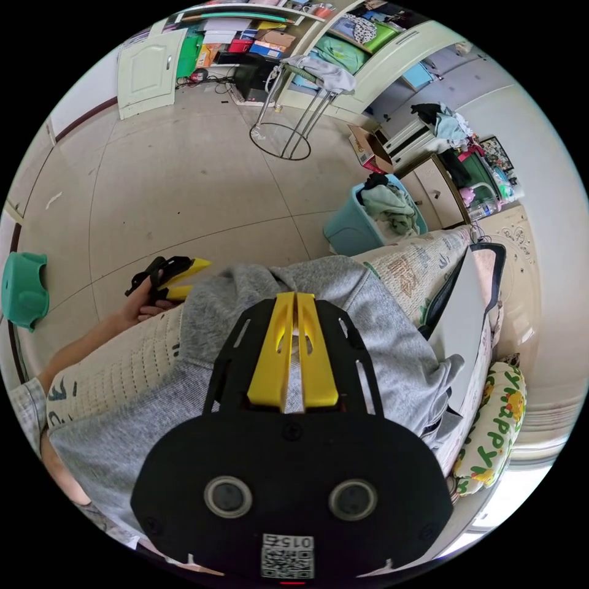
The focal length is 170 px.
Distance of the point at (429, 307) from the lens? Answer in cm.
32.6 centimeters
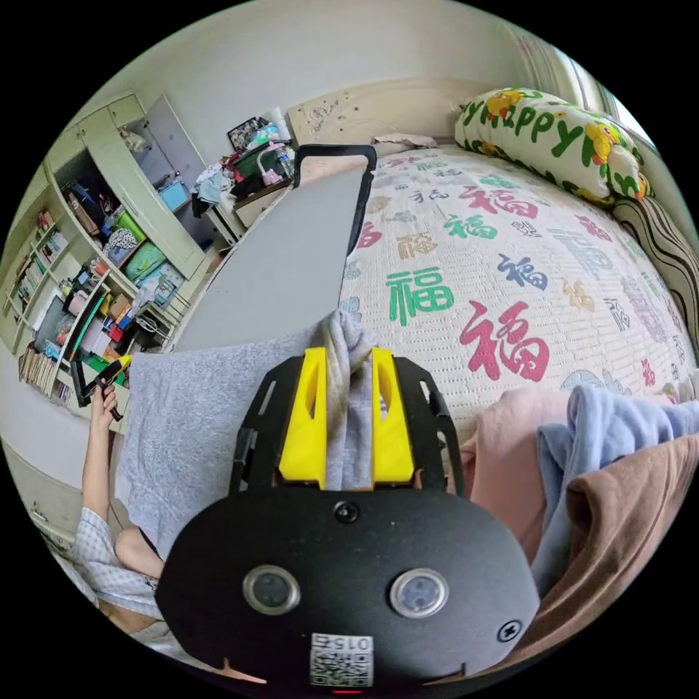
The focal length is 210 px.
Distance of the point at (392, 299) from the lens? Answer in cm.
32.1 centimeters
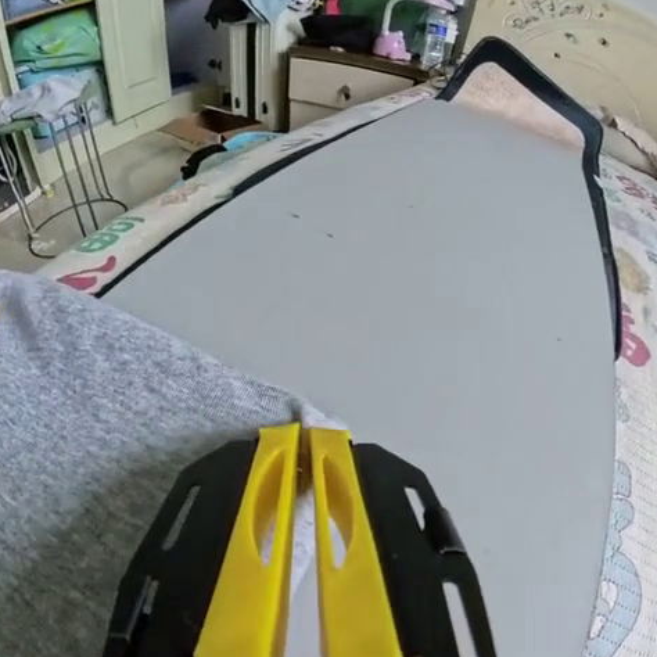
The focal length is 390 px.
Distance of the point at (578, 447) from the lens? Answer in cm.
27.8 centimeters
